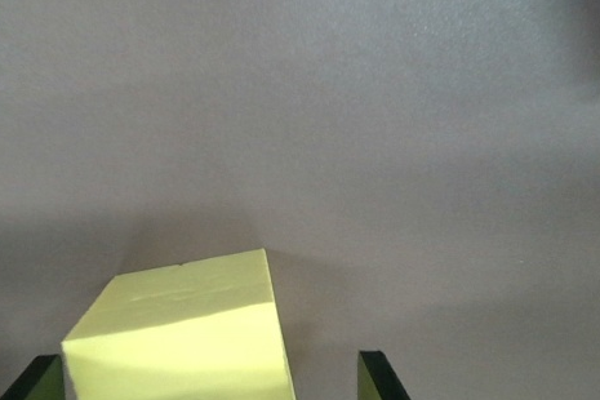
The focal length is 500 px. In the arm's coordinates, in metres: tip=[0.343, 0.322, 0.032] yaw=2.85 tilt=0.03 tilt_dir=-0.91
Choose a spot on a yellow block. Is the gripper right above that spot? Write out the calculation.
Yellow block: at (180, 372)
Spot straight below the gripper: (211, 361)
Error right in the image ≈ -0.007 m
Error up in the image ≈ 0.007 m (measured parallel to the ground, though from here the point appears below the landing spot)
Image right, in the arm's axes = (cos(yaw), sin(yaw)) = (cos(2.85), sin(2.85)) = (-0.958, 0.287)
Image up, in the arm's axes = (-sin(yaw), cos(yaw)) = (-0.287, -0.958)
Move = error right × image right + error up × image up = -0.007 × (-0.958, 0.287) + 0.007 × (-0.287, -0.958) = (0.005, -0.009) m
New position = tip + move = (0.343, 0.322) + (0.005, -0.009) = (0.348, 0.313) m
Length of the move = √(0.005² + (-0.009)²) = 0.010 m
Lined up (within 0.02 m)? 0.010 < 0.02, so yes
